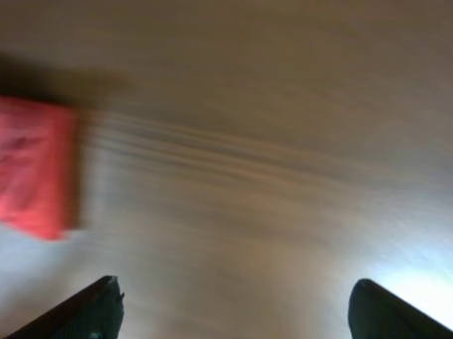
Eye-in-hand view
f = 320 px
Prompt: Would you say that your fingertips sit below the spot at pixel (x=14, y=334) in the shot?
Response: no

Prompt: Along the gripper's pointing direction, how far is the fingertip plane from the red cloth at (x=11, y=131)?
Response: 21 cm

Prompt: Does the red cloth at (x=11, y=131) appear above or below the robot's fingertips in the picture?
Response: above

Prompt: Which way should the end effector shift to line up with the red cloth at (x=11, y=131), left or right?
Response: left

